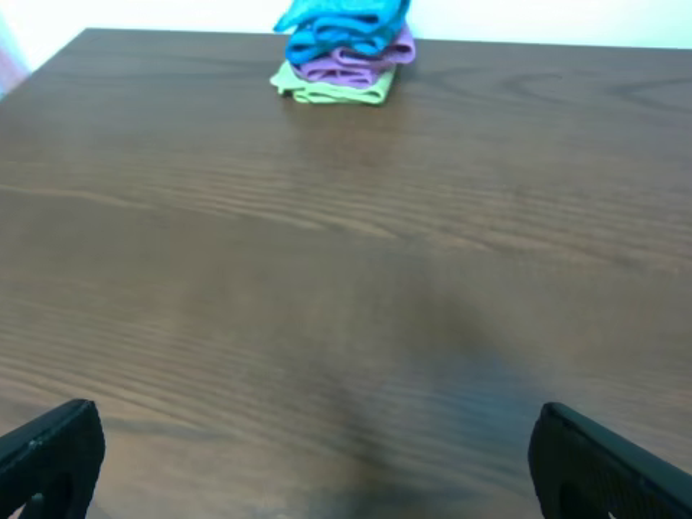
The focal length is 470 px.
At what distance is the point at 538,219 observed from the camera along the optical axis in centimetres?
39.8

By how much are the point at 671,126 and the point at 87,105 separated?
0.63 meters

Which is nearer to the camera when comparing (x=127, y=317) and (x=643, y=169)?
(x=127, y=317)

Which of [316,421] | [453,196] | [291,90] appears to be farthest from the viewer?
[291,90]

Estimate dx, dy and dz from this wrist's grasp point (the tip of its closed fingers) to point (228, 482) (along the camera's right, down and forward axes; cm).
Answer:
(-6.1, 9.7, 17.5)

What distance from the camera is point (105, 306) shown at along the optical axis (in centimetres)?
35.1

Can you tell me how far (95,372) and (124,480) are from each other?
8.2 cm

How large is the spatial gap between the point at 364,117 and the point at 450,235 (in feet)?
0.61

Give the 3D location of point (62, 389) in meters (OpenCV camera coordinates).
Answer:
(-0.195, 0.090, 0.307)

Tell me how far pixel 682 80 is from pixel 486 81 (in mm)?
203

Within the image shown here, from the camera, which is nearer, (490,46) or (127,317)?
(127,317)

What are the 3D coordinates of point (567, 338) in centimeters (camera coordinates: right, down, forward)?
(14.9, 5.3, 32.7)

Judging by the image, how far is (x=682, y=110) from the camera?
48.9 cm

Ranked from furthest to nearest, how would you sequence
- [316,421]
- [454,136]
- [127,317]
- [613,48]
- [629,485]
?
1. [613,48]
2. [454,136]
3. [127,317]
4. [316,421]
5. [629,485]

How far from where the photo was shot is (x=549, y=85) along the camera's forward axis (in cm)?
52.9

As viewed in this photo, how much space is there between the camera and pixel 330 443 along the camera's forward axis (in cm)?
28.4

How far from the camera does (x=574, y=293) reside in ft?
1.15

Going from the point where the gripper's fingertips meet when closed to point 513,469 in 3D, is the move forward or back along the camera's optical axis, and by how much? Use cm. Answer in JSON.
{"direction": "forward", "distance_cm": 17.8}

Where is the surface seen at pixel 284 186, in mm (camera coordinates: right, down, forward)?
(-58, -68, 433)

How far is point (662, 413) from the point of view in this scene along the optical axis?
0.960ft

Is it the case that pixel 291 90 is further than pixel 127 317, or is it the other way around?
pixel 291 90

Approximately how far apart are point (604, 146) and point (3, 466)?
0.51m

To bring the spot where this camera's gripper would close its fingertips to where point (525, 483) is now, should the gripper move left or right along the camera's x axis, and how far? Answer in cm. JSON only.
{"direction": "right", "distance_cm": 10.8}

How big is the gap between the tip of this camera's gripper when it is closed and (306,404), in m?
0.21

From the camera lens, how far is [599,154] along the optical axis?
1.473 feet

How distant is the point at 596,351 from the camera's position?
0.32m

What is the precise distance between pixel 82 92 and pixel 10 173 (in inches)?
6.13
